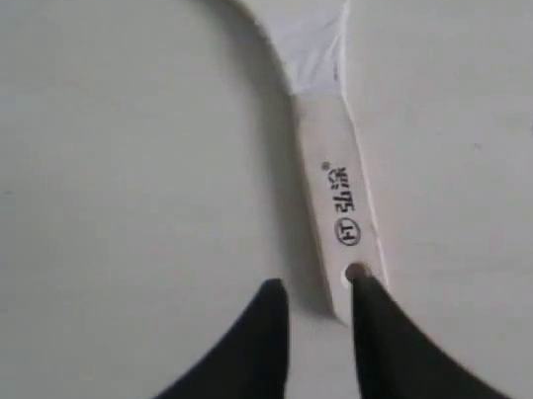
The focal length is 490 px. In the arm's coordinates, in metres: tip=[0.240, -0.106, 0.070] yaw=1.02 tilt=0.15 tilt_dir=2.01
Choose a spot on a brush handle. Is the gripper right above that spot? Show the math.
Brush handle: at (336, 188)
Spot straight below the gripper: (301, 212)
Error right in the picture ≈ 0.013 m
Error up in the picture ≈ 0.013 m
Picture right, in the arm's axes = (cos(yaw), sin(yaw)) = (cos(1.02), sin(1.02)) = (0.523, 0.852)
Picture up, in the arm's axes = (-sin(yaw), cos(yaw)) = (-0.852, 0.523)
Move = error right × picture right + error up × picture up = 0.013 × (0.523, 0.852) + 0.013 × (-0.852, 0.523) = (-0.004, 0.018) m
Goal = tip + move = (0.240, -0.106) + (-0.004, 0.018) = (0.236, -0.088) m
Distance to move = √((-0.004)² + 0.018²) = 0.018 m
Lined up (within 0.02 m)? 0.018 < 0.02, so yes
